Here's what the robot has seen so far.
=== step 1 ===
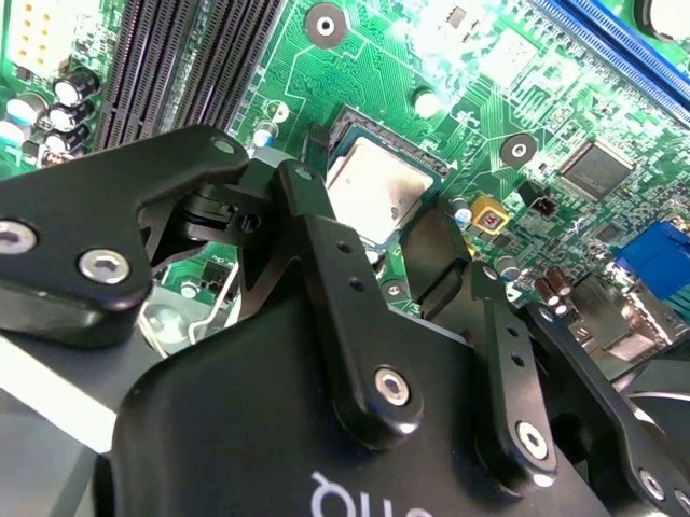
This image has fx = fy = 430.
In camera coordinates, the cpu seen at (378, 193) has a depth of 5.9 in.
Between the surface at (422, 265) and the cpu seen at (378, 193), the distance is 1.1 in.
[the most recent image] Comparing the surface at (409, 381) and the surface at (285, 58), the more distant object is the surface at (285, 58).
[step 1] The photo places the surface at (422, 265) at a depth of 5.7 in.
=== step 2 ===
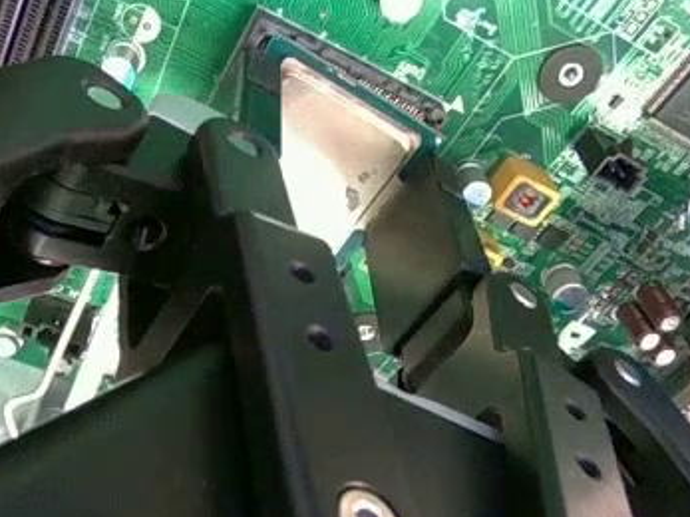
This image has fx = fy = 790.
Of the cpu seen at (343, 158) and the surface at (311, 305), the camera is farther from the cpu seen at (343, 158).
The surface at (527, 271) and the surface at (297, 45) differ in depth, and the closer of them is the surface at (297, 45).
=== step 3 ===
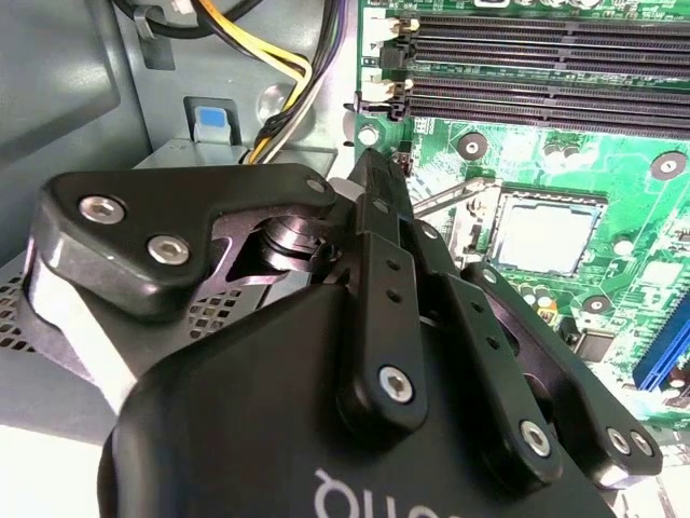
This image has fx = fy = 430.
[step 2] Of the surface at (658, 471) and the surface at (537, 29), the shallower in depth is the surface at (658, 471).
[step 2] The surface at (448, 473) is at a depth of 3.5 in.
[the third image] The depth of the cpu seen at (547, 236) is 7.4 in.
